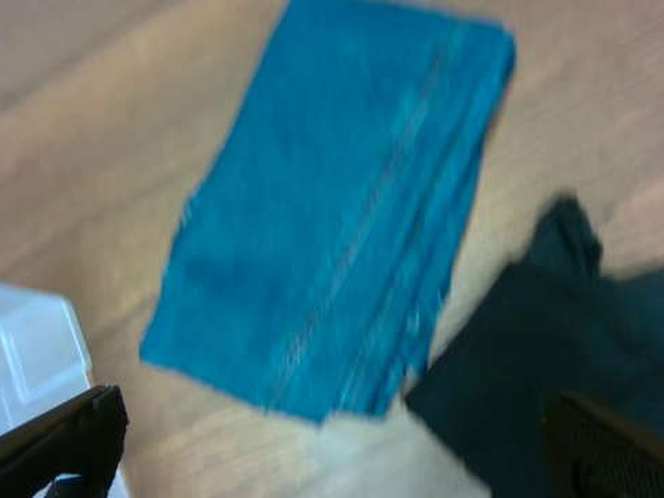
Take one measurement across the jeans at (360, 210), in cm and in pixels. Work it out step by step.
Actual size ≈ 18.4 cm
Opposite edges: (213, 167), (459, 239)
Apparent size = √((459 - 213)² + (239 - 167)²) = 256 px
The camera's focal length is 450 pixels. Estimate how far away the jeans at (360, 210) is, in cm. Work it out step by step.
Distance = focal length · actual size / apparent size = 450 · 18.4 / 256 = 32.3 cm
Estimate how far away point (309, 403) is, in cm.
29.6
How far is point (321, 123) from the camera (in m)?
0.319
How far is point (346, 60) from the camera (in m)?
0.319
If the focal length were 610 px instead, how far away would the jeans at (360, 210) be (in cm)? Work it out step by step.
Distance = focal length · actual size / apparent size = 610 · 18.4 / 256 = 43.8 cm
